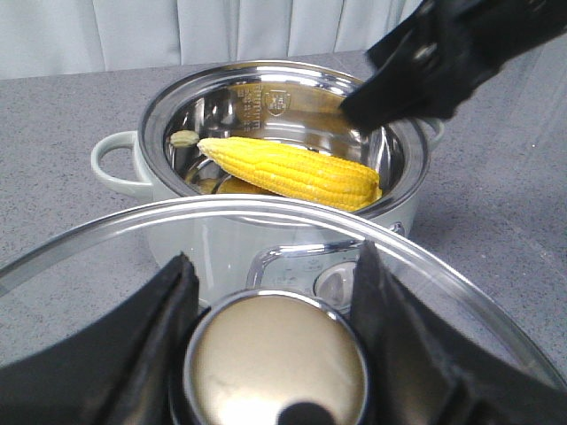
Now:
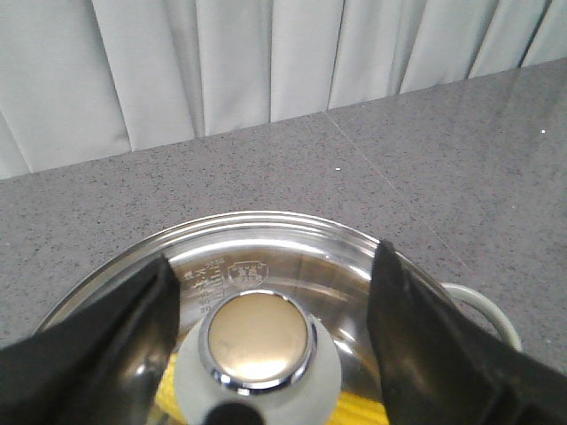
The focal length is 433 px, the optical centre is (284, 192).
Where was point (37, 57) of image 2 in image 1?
out of view
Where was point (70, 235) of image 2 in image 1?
[140, 107]
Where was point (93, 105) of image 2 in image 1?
[159, 20]
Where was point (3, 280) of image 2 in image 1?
[96, 127]
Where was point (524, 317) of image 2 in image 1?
[464, 176]
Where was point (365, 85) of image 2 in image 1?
[364, 35]
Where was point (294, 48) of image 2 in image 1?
out of view
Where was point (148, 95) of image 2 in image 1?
[199, 17]
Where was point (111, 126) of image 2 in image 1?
[169, 39]
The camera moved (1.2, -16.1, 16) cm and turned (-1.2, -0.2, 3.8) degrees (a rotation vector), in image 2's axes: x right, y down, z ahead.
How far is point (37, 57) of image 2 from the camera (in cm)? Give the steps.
Match in image 1: out of view, so can't triangulate
Depth by eye ~ 42.8 cm
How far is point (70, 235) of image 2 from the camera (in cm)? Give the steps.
Match in image 1: (140, 107)
Lens distortion: small
With the camera's turn undone = (140, 107) rotated by (1.2, 0.2, -3.8) degrees = (135, 107)
Shift in y = 107 - 235 = -128 px
Pixels from centre = 107 - 192 = -85 px
Depth = (focal length * move down - pixels from centre * move ahead) / shift = (433 * (-16.1) - (-85) * 16) / (-128) = (-6971.3 - (-1360)) / (-128) = -5611.3 / (-128) = 43.8 cm
